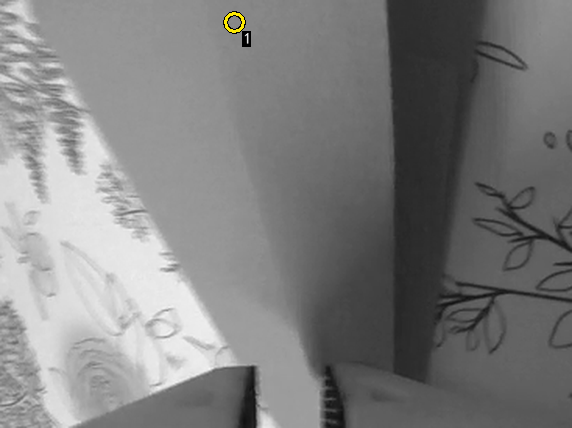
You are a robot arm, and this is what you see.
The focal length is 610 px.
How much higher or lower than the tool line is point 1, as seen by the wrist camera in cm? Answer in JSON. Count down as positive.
{"down_cm": -5.1}
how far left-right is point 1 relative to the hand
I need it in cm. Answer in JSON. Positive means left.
{"left_cm": 0.9}
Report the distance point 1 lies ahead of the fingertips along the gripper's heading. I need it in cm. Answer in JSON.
{"result_cm": 2.5}
